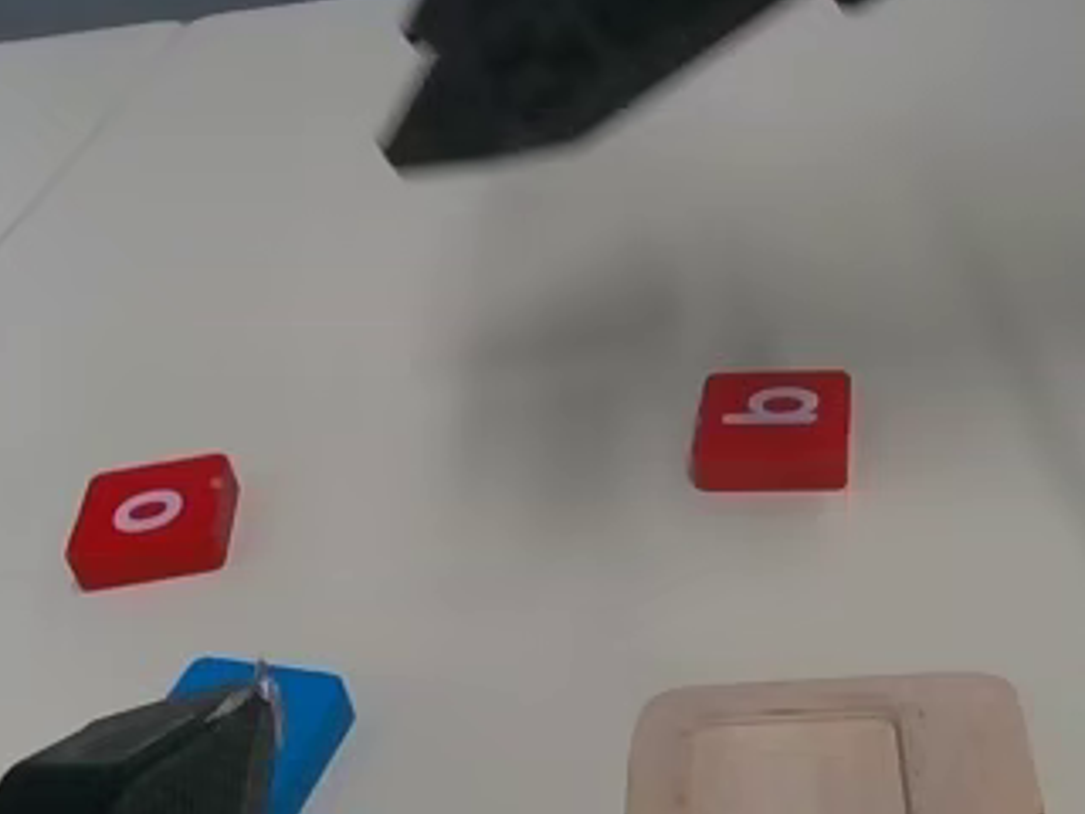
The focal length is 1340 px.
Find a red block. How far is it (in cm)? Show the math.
Position in the image: (157, 520)
Edge pixels: (71, 537), (235, 508)
Size in pixels = sqrt((235 - 71)^2 + (537 - 508)^2) = 167 px
True size ≈ 3.5 cm
Depth = focal length * true size / size in pixels = 1340 * 3.5 / 167 = 28.1 cm
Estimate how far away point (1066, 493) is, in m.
0.26
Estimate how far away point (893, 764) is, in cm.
20.8
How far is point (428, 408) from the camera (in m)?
0.32
